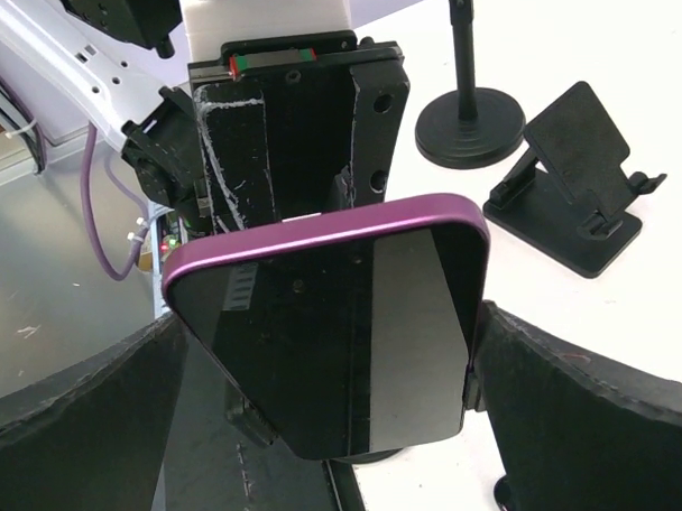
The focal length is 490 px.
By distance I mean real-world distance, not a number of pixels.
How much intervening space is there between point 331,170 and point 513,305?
0.251 meters

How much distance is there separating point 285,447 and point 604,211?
0.968 ft

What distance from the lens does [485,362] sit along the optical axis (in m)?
0.136

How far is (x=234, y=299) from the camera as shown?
103mm

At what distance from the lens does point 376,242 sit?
0.093 m

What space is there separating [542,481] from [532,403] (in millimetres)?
16

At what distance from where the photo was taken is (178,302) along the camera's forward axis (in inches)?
3.96

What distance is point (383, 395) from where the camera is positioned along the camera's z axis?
0.151m

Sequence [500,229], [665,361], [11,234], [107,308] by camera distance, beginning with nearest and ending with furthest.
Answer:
[665,361] < [500,229] < [107,308] < [11,234]

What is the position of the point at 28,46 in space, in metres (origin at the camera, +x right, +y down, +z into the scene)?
(-0.253, -0.170, 0.383)

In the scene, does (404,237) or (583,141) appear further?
(583,141)

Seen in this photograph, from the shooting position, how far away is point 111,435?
0.089 metres

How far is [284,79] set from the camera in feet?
0.551

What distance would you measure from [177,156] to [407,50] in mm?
367

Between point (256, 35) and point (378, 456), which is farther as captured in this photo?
point (378, 456)

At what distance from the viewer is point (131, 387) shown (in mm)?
99

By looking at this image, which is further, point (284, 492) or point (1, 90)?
point (1, 90)

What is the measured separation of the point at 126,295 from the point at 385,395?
1.435 feet

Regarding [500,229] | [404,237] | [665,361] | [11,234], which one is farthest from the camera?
[11,234]

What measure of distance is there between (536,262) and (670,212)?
0.388 ft

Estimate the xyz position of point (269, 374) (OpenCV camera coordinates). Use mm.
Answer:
(-20, 33, 132)

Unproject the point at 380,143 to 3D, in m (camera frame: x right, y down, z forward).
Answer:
(0.015, -0.043, 0.188)

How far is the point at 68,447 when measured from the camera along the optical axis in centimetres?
7.3
